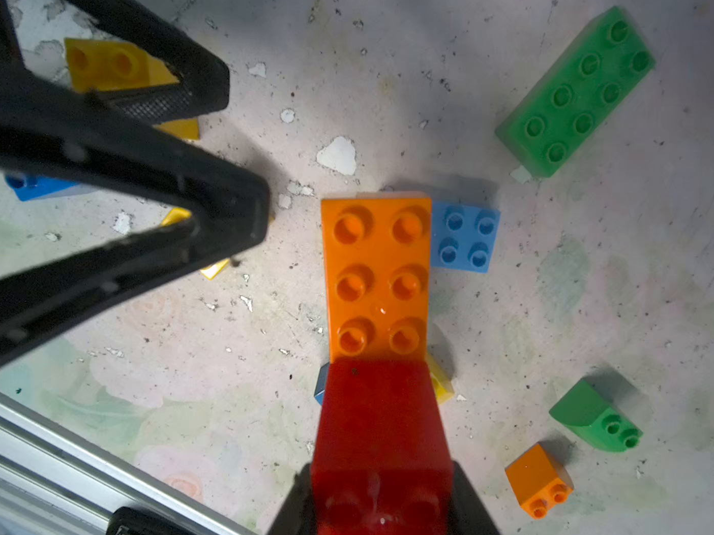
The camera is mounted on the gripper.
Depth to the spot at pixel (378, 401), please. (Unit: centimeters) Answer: 9.0 centimeters.
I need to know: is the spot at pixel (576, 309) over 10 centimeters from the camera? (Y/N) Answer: Y.
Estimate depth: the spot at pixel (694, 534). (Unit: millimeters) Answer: 254 millimeters.
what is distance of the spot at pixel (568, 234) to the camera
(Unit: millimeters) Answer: 193 millimeters.
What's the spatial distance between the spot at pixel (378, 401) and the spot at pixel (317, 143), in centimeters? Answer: 13.5 centimeters.
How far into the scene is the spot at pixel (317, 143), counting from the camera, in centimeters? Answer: 18.4 centimeters.
